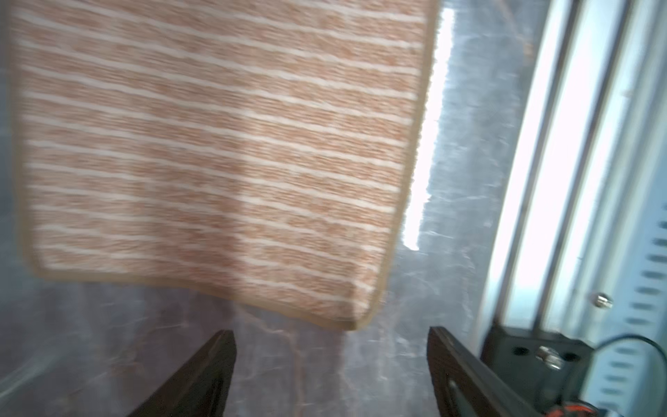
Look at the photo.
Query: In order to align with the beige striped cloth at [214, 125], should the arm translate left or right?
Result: left
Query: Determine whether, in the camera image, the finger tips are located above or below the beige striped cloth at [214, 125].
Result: below
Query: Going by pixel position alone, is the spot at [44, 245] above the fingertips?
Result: yes
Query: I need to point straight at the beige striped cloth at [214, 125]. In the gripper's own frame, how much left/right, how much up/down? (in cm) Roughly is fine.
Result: 7 left, 6 up
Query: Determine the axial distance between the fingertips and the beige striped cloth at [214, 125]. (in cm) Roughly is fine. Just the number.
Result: 9
